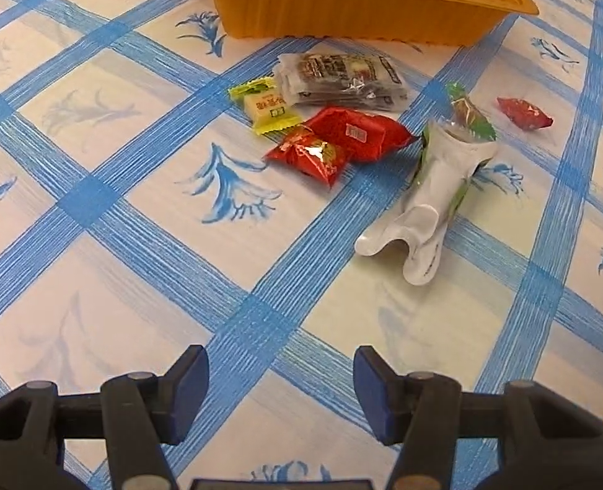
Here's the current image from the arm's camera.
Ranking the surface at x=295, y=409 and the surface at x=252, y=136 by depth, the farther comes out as the surface at x=252, y=136.
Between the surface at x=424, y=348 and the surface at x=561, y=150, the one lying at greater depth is the surface at x=561, y=150.
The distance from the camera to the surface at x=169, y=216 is 24 centimeters.
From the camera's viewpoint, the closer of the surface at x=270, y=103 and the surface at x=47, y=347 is the surface at x=47, y=347.
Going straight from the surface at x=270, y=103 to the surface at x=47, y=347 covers 19 centimeters.
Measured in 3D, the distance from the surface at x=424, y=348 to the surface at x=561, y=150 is 21 centimeters.
